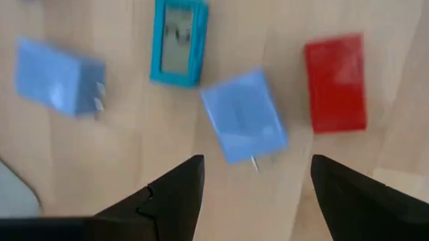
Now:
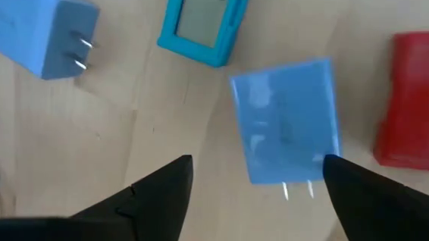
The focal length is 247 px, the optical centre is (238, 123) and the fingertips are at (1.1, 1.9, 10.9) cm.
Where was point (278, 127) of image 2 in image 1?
[237, 120]
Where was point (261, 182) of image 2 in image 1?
[235, 161]
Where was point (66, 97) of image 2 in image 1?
[89, 131]
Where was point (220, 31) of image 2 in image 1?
[189, 62]
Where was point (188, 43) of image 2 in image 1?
[169, 75]
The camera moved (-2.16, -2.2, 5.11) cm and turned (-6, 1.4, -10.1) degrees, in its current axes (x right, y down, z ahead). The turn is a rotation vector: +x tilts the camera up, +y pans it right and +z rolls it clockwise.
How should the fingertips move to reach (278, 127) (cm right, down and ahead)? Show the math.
In image 1: (237, 120)
Lens distortion: small
Corrected for the turn = (237, 120) rotated by (6, -1.4, 10.1) degrees = (234, 93)
Parallax in x = 234 - 278 = -44 px
Pixels from centre = 234 - 238 = -4 px
Depth = (focal length * move right - pixels from centre * move ahead) / parallax = (247 * (-2.16) - (-4) * 5.11) / (-44) = (-533.52 - (-20.44)) / (-44) = -513.08 / (-44) = 11.7 cm
Right of the camera = (x - centre x) * depth / focal length = (278 - 238) * 11.7 / 247 = 1.9 cm
Down from the camera = (y - centre y) * depth / focal length = (127 - 123) * 11.7 / 247 = 0.2 cm
From the fingertips = (right, down, depth) - fingertips = (1.9, 0.2, 11.7) - (1.1, 1.9, 10.9) = (0.8, -1.7, 0.8) cm
Would closing now pinch that exact spot? maybe
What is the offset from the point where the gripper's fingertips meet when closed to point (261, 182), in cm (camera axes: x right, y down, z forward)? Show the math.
In image 1: (235, 161)
Lens distortion: small
Corrected for the turn = (235, 161) rotated by (6, -1.4, 10.1) degrees = (225, 133)
Parallax in y = 133 - 182 = -49 px
Pixels from centre = 133 - 123 = 10 px
Depth = (focal length * move down - pixels from centre * move ahead) / parallax = (247 * (-2.2) - 10 * 5.11) / (-49) = (-543.4 - 51.1) / (-49) = -594.5 / (-49) = 12.1 cm
Right of the camera = (x - centre x) * depth / focal length = (261 - 238) * 12.1 / 247 = 1.1 cm
Down from the camera = (y - centre y) * depth / focal length = (182 - 123) * 12.1 / 247 = 2.9 cm
From the fingertips = (right, down, depth) - fingertips = (1.1, 2.9, 12.1) - (1.1, 1.9, 10.9) = (0.0, 1.0, 1.2) cm
Would closing now pinch that exact spot? maybe
